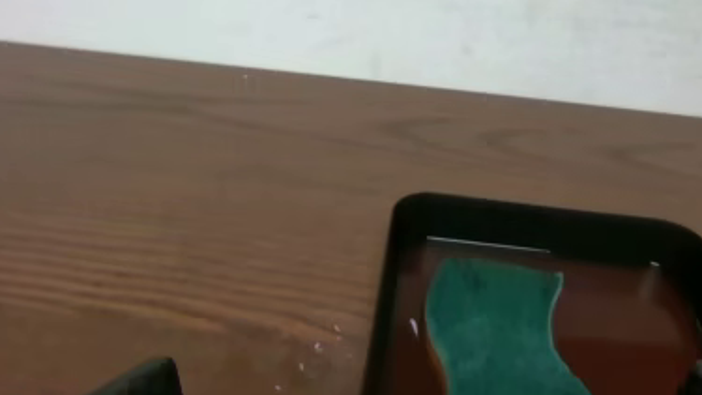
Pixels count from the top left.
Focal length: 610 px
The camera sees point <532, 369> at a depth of 27.3cm.
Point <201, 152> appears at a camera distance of 48.9cm.
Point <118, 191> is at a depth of 44.1cm.
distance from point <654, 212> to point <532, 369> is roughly 22.6cm
